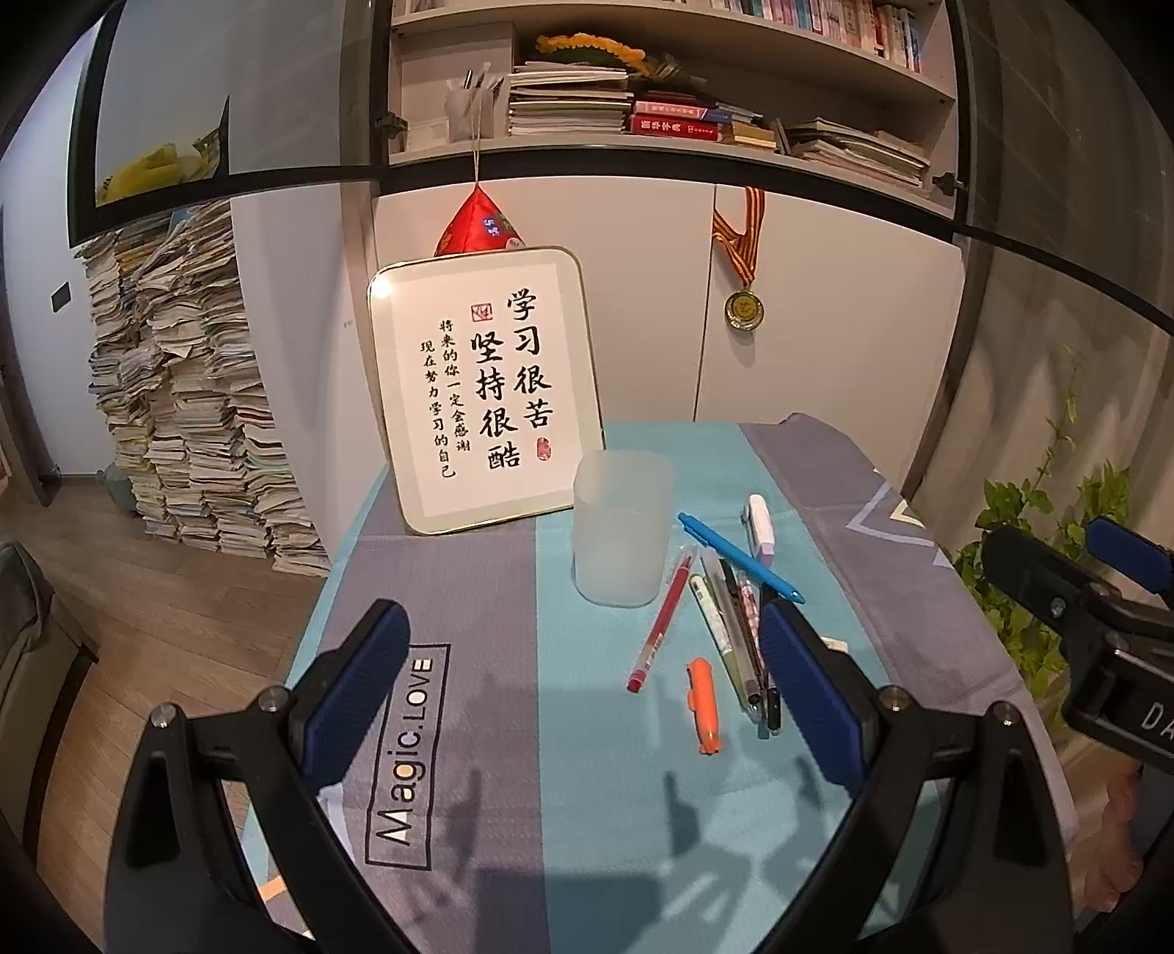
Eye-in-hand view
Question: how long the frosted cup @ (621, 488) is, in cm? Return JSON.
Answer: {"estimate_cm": 11.2}

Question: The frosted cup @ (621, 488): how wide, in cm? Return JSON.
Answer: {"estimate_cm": 6.3}

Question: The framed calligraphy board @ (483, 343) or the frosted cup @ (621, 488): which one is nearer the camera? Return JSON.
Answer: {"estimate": "frosted cup"}

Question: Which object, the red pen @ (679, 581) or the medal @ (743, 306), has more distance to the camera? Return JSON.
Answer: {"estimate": "medal"}

